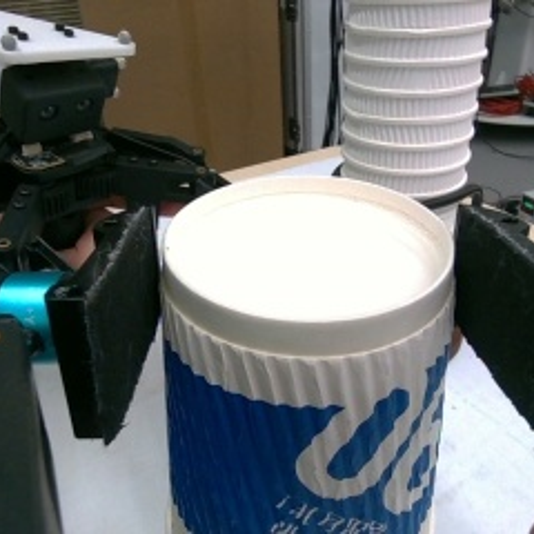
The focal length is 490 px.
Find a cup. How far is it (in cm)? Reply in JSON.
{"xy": [301, 410], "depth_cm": 8.1}
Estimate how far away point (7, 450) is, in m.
0.051
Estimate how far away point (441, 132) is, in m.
0.263
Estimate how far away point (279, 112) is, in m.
2.063
